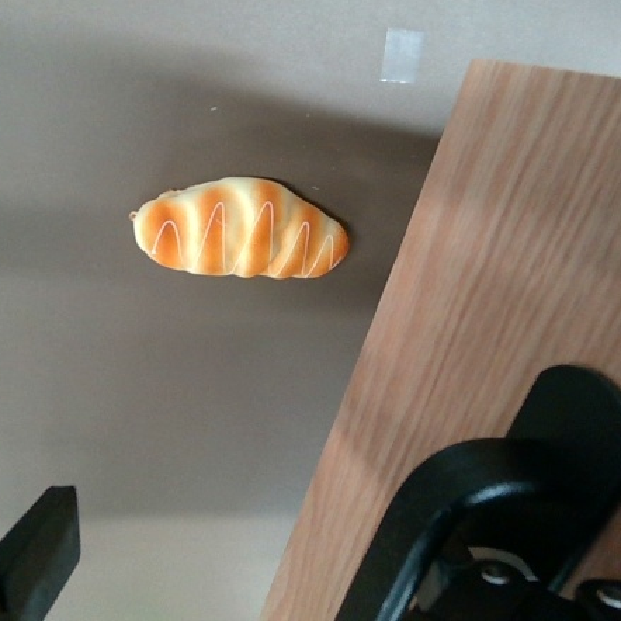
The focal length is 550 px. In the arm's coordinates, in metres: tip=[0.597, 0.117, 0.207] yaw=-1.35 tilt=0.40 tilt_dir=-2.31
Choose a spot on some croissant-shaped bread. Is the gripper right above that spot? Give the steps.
Croissant-shaped bread: pixel (240, 226)
Where the gripper would land: (179, 241)
Gap right in the image ≈ 0.036 m
Gap up in the image ≈ 0.006 m
Image right, in the arm's axes = (cos(yaw), sin(yaw)) = (cos(-1.35), sin(-1.35)) = (0.219, -0.976)
Image up, in the arm's axes = (-sin(yaw), cos(yaw)) = (0.976, 0.219)
Move = gap right * image right + gap up * image up = 0.036 * (0.219, -0.976) + 0.006 * (0.976, 0.219) = (0.014, -0.034) m
Goal = tip + move = (0.597, 0.117) + (0.014, -0.034) = (0.611, 0.083) m
Distance to move = sqrt(0.014^2 + (-0.034)^2) = 0.037 m
Lined up (within 0.02 m)? 0.037 >= 0.02, so no
